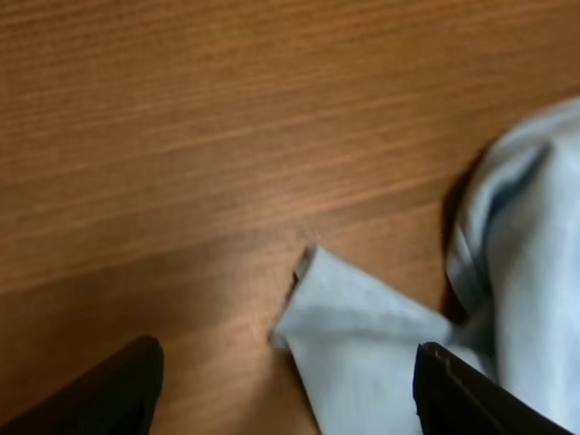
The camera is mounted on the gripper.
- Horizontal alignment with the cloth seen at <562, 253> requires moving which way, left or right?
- right
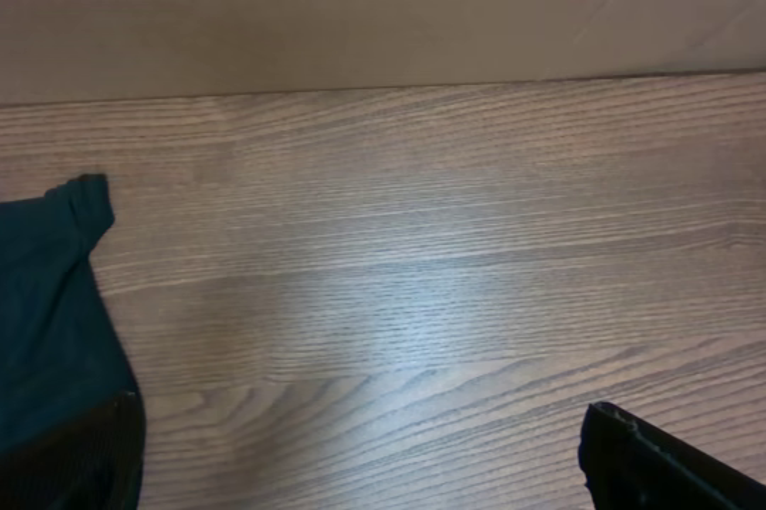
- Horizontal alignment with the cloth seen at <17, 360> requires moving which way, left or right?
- left
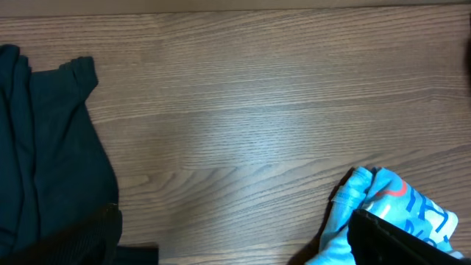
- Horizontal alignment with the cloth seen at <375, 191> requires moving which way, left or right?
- right
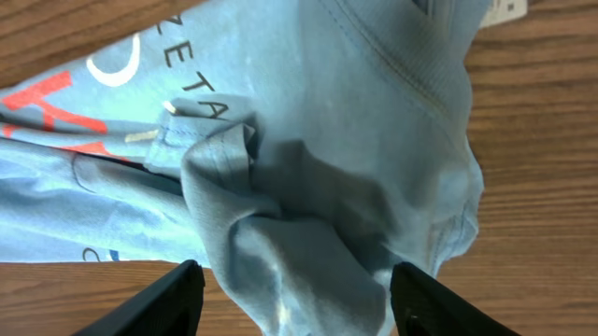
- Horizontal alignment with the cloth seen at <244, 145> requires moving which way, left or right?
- left
